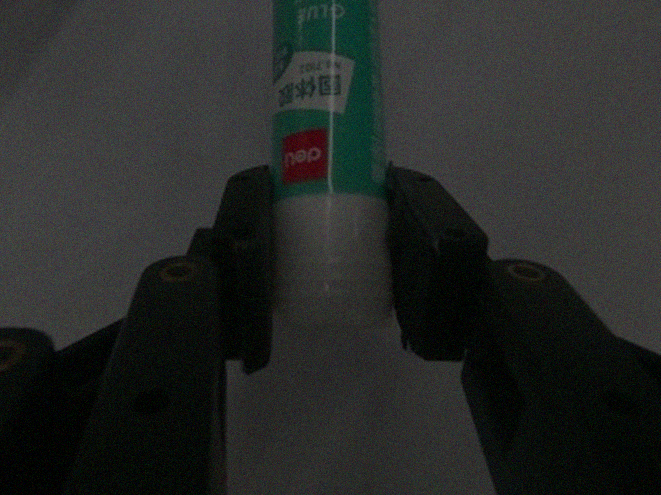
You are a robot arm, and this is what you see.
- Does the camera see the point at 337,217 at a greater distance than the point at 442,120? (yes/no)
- no
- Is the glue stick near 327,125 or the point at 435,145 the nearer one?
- the glue stick near 327,125
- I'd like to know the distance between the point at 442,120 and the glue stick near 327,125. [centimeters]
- about 7.3cm
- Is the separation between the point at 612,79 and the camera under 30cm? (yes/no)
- yes
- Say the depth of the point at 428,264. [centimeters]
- about 6.8cm
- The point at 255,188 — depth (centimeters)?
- about 8.3cm
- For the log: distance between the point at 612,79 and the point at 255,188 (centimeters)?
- about 13.2cm
